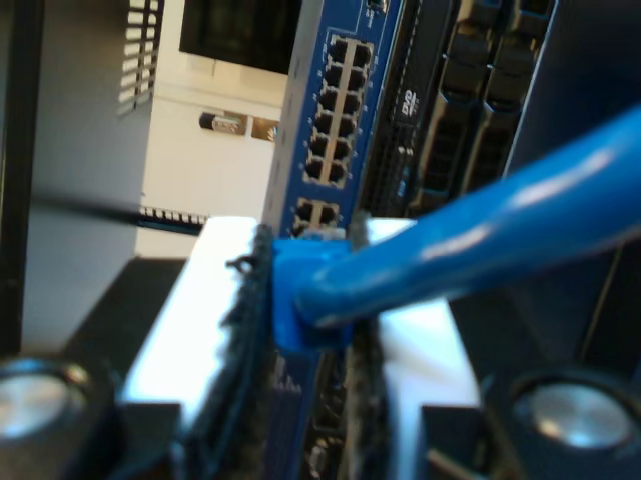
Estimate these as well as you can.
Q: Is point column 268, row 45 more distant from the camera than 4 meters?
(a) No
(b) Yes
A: a
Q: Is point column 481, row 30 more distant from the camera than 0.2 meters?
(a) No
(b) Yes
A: b
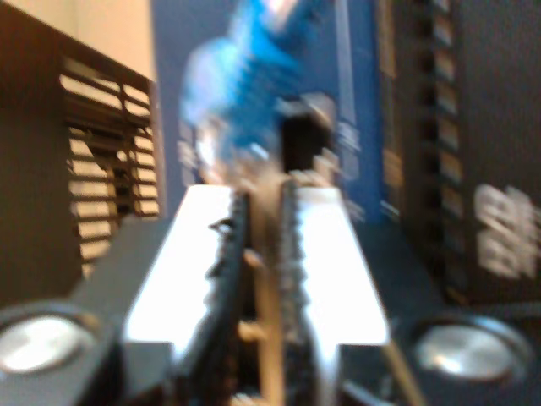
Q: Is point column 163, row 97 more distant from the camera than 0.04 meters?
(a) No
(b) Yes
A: b
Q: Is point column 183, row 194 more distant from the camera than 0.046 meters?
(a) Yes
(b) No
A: a
